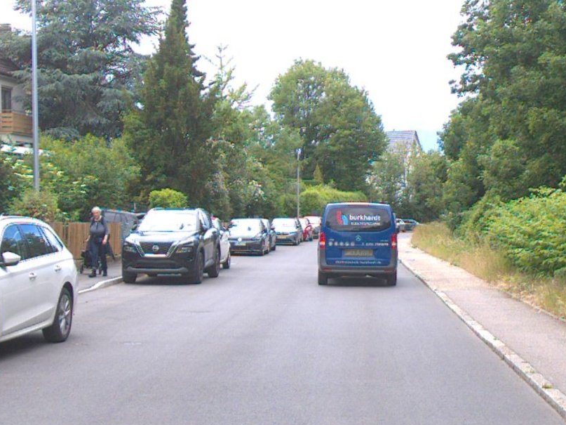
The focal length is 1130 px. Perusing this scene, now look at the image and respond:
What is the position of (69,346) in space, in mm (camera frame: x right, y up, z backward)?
(-2547, -1526, -13723)

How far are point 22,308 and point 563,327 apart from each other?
7409 millimetres

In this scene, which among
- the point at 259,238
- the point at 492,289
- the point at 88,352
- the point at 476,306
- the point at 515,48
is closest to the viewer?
the point at 88,352

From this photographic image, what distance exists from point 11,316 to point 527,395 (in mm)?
5428

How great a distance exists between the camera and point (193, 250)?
86.7ft

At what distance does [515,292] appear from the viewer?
22143 mm

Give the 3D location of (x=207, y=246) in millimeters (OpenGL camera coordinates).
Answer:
(-1797, -781, -27251)

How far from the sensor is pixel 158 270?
26.3 meters

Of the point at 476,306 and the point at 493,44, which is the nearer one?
the point at 476,306

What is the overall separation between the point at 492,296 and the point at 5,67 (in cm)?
4558

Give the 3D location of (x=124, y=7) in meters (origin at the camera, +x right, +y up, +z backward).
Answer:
(-8.52, 10.53, -61.83)

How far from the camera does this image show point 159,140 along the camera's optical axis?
160ft

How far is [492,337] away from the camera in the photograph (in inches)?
571

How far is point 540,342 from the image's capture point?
1370cm

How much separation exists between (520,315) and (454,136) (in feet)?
172

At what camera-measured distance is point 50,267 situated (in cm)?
1338

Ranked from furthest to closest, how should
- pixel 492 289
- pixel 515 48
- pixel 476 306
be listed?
pixel 515 48 > pixel 492 289 > pixel 476 306

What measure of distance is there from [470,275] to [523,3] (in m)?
11.7

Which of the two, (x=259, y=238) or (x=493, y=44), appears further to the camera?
(x=259, y=238)

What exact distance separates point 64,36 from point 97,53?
77.3 inches

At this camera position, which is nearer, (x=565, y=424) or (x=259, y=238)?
(x=565, y=424)

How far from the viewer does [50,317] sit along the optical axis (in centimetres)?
1340

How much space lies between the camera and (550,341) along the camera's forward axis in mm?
13666
